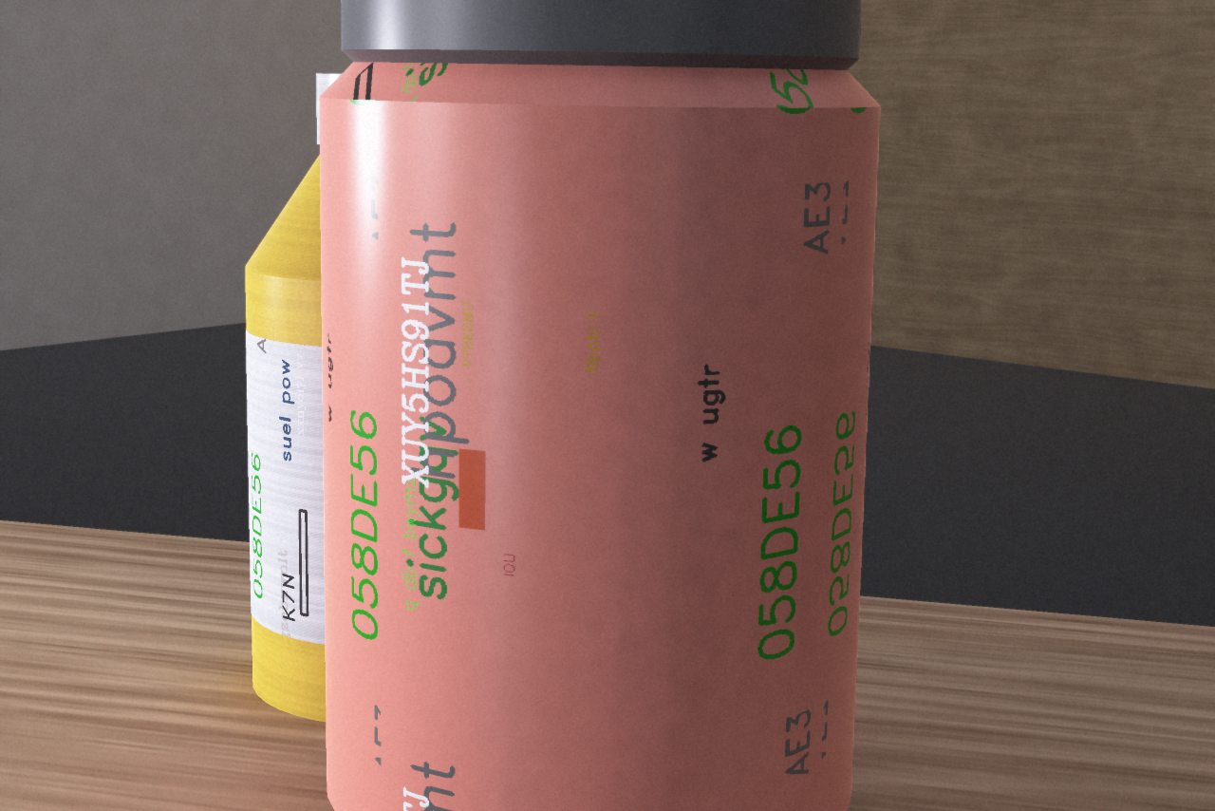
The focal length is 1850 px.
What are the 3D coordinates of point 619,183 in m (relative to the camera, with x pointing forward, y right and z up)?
(0.244, 0.002, 0.029)

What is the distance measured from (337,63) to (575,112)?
144.93 inches

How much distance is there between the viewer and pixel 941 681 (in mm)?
373

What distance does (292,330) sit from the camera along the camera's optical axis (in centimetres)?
33.4

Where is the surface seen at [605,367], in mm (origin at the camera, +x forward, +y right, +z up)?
(249, 0, 5)

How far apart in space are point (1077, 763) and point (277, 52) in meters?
3.536

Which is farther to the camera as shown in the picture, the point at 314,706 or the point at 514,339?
the point at 314,706

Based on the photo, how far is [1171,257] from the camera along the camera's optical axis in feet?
10.310

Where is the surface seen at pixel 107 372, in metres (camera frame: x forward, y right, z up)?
(3.098, -0.836, 0.055)

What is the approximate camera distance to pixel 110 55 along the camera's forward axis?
3.410 metres

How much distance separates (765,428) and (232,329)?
11.365 feet

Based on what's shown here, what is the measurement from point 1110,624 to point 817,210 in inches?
7.58

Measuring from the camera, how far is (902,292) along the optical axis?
3499 mm

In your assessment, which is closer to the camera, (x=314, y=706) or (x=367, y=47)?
(x=367, y=47)

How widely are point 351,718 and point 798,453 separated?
0.078 meters

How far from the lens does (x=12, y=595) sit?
42.2 cm

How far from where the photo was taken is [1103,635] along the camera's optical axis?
0.406 m

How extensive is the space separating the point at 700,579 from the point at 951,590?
1.657 meters

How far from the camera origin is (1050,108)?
10.678ft

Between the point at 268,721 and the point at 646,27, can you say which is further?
the point at 268,721

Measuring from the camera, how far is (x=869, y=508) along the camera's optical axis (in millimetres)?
2218
